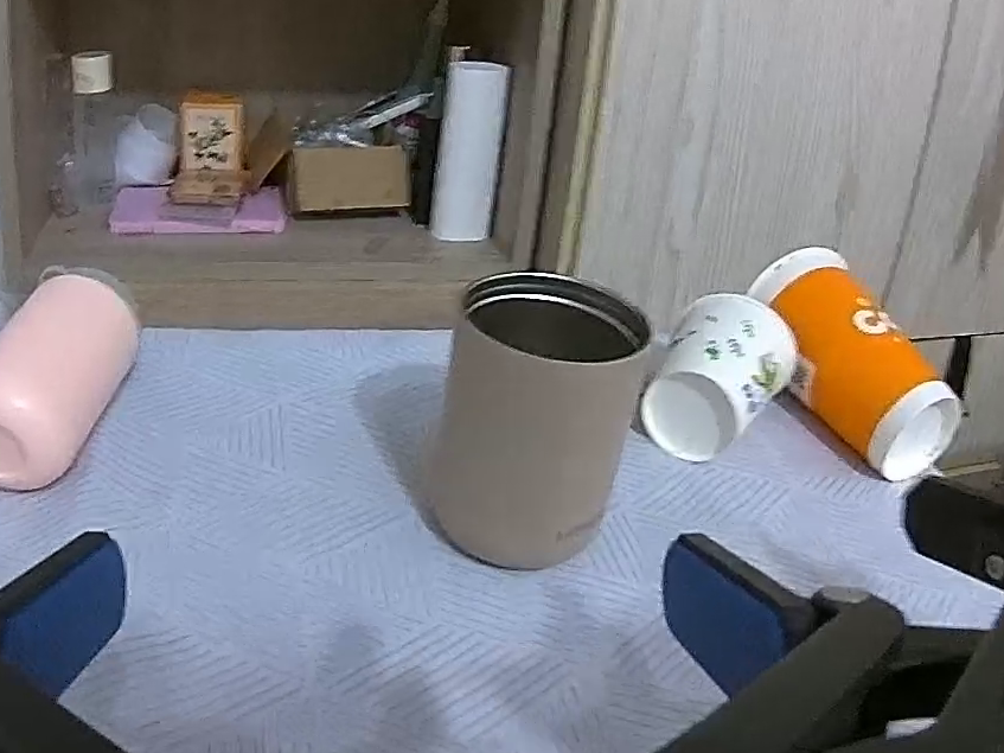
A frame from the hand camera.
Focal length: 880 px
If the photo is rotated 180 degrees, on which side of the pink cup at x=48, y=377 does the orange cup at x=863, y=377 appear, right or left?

left

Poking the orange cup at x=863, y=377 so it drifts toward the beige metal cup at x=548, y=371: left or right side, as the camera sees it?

right

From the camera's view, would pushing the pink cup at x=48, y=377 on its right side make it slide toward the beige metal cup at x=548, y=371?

no

